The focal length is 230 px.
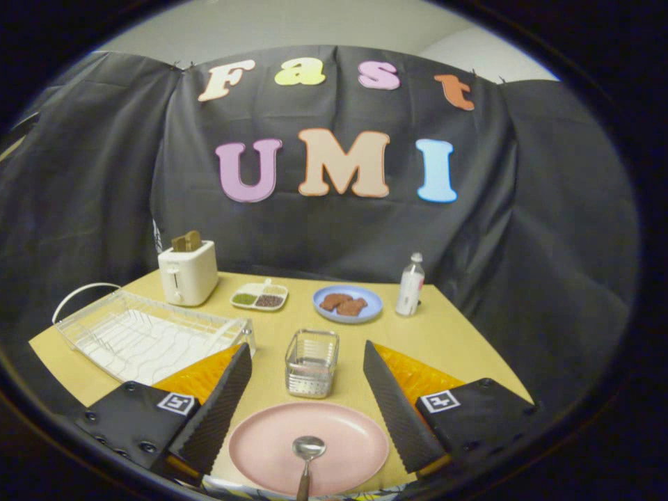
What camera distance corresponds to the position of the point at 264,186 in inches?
35.99

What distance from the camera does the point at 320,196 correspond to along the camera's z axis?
0.918 m

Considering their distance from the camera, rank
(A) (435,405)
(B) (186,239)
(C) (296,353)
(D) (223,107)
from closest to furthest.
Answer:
(A) (435,405), (C) (296,353), (B) (186,239), (D) (223,107)

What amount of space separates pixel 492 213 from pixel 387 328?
2.524 feet

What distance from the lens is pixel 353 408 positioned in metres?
0.300

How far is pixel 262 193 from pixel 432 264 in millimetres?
809

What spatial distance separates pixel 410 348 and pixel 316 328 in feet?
0.795

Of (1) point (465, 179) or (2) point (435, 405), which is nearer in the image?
(2) point (435, 405)

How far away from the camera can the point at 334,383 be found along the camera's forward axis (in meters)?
0.362

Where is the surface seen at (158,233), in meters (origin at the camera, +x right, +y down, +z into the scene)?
(-0.941, -0.119, 0.963)

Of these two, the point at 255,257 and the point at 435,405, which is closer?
the point at 435,405

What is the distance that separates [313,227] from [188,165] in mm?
725

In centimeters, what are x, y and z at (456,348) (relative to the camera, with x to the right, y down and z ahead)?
(30.7, 26.7, 45.2)

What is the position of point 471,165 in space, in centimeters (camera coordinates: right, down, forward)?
(62.9, -44.2, 82.3)

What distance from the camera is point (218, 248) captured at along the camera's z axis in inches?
39.15

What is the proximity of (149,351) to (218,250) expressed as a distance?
748mm

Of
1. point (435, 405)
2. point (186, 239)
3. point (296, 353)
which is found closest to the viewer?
point (435, 405)

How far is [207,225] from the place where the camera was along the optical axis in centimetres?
96.4

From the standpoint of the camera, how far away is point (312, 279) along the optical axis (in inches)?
39.83

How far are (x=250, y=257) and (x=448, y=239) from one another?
887 millimetres

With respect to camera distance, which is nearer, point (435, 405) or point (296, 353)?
point (435, 405)

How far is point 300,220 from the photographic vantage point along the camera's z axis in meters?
0.947

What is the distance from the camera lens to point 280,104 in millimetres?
806
